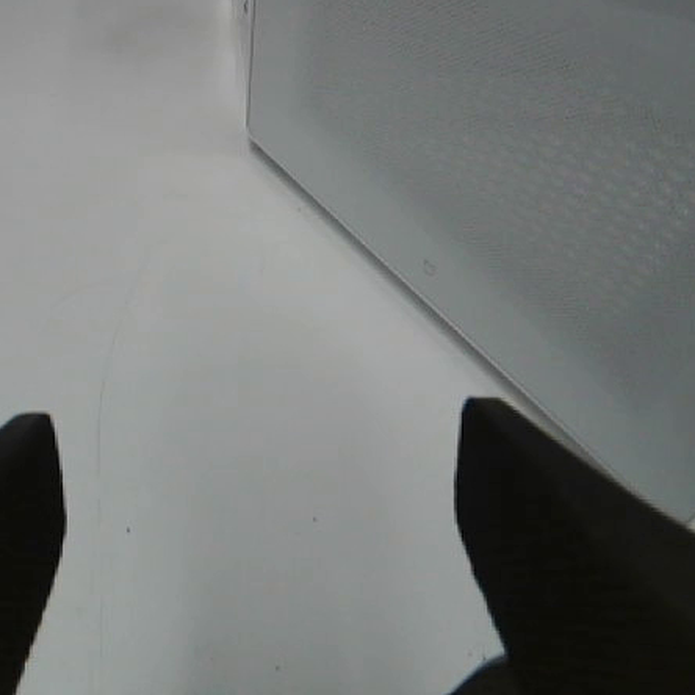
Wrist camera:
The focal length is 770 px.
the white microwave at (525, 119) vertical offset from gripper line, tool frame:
Up by 2.0 centimetres.
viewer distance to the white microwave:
33.8 centimetres.
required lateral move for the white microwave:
Right.
